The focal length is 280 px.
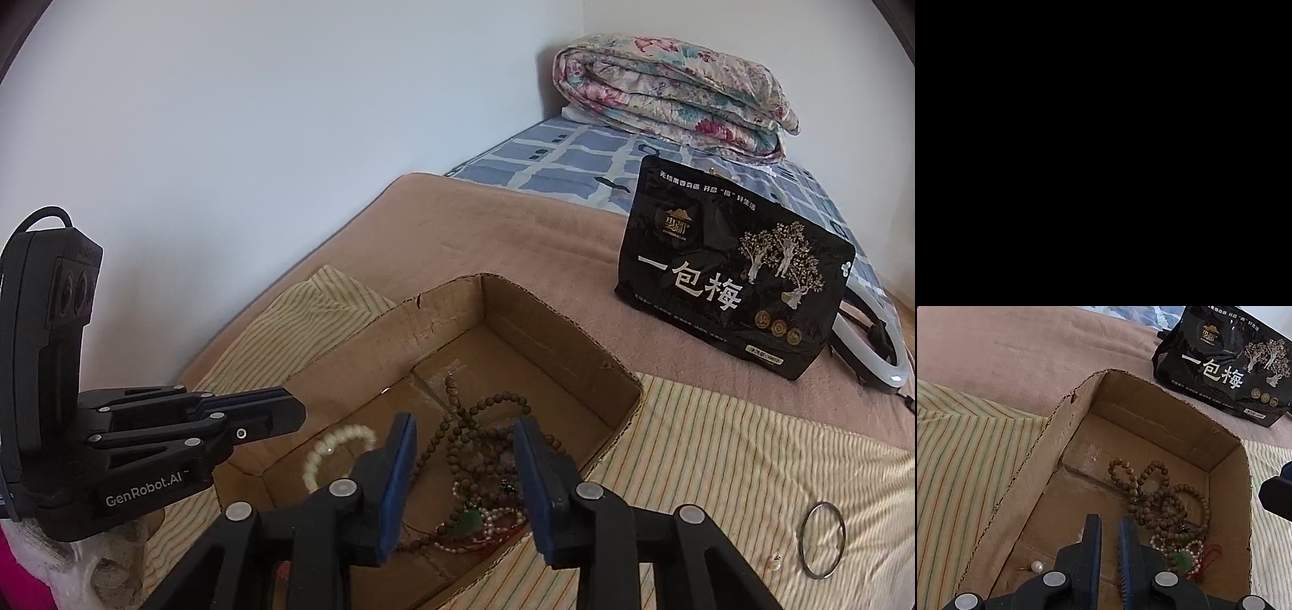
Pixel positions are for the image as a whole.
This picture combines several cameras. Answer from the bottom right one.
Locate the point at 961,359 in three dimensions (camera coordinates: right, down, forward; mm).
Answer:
(-174, -118, 298)

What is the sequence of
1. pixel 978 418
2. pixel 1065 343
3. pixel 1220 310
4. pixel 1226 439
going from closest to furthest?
pixel 978 418, pixel 1226 439, pixel 1220 310, pixel 1065 343

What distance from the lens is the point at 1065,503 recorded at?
0.23 meters

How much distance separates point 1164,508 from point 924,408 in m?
0.25

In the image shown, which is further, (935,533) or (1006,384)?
(1006,384)

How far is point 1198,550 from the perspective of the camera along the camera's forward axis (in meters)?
0.24

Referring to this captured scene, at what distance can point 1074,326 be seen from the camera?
0.42m

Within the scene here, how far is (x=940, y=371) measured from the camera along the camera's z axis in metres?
0.28

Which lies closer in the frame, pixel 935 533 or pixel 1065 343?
pixel 935 533

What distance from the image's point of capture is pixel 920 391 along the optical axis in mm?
245

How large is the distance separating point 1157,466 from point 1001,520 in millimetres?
160

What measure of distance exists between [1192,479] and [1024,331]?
1.005ft

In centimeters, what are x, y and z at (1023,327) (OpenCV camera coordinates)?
(-12.2, -19.4, 37.9)

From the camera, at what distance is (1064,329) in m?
0.41

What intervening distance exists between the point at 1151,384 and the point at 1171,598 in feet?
0.74

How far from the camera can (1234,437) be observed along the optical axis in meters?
0.27

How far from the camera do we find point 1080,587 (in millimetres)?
78

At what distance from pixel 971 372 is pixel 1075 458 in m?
0.16

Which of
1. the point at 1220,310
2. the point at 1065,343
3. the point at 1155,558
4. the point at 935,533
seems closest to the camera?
the point at 1155,558

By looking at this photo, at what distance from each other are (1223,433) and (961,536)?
10.07 inches

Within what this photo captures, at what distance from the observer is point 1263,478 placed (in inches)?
13.68

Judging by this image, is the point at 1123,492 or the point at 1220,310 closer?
the point at 1123,492

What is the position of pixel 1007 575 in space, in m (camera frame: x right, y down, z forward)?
(-0.068, 0.084, 0.181)
